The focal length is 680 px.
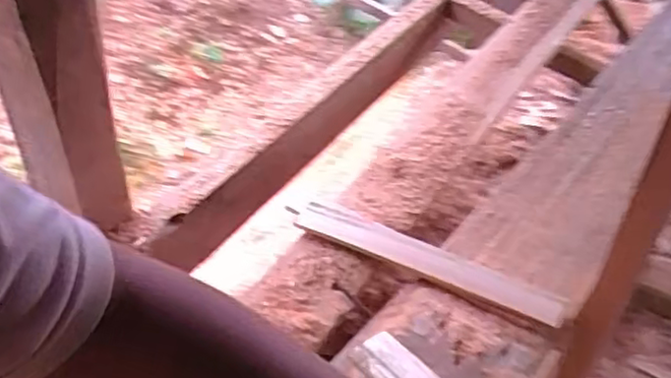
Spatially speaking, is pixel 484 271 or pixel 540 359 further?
pixel 484 271

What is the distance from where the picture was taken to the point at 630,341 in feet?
4.79

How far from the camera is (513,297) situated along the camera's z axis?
2.234 feet

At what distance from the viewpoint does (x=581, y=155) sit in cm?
88.1

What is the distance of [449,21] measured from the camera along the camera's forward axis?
117.1cm

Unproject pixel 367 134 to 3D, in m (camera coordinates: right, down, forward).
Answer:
(0.095, -0.162, 2.006)

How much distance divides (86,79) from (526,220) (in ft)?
1.66

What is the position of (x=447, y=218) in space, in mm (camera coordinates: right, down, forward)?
(128, 33, 773)

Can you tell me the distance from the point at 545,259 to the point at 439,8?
0.57 meters

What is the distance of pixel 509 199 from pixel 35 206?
602 millimetres

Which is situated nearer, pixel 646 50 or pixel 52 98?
pixel 52 98

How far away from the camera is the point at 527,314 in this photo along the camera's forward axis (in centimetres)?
67.5

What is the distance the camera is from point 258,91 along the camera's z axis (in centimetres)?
294.0

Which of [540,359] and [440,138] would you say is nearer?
[540,359]

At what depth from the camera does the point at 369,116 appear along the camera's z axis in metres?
2.04

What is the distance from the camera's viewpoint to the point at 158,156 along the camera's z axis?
2.68 m

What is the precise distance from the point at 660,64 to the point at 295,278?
2.246ft

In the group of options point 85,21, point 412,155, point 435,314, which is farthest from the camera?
point 412,155

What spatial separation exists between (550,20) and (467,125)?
0.34m

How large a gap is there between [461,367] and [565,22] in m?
0.75

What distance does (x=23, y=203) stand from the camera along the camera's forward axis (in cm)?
32.5

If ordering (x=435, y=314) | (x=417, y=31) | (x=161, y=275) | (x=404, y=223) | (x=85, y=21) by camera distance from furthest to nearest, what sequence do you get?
(x=417, y=31), (x=404, y=223), (x=435, y=314), (x=85, y=21), (x=161, y=275)

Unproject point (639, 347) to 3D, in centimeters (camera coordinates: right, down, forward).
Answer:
(65.6, 34.3, 144.5)
